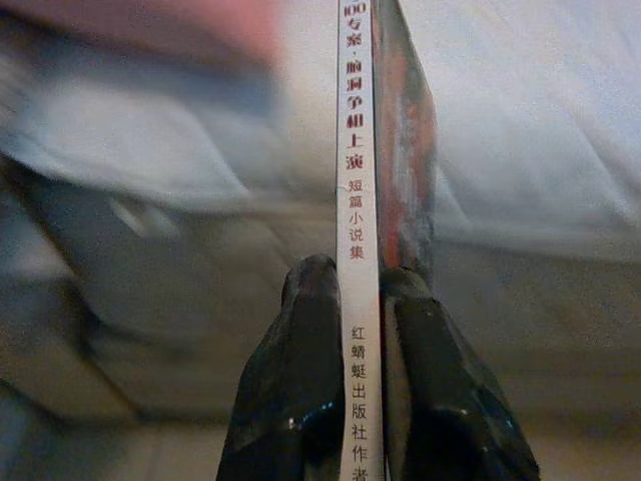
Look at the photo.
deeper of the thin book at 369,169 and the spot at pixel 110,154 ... the spot at pixel 110,154
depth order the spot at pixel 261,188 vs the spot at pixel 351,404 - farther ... the spot at pixel 261,188
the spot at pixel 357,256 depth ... 87 millimeters
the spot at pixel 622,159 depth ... 320 millimeters
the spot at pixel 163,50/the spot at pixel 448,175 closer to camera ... the spot at pixel 163,50
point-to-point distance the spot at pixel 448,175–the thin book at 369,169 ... 226 millimeters
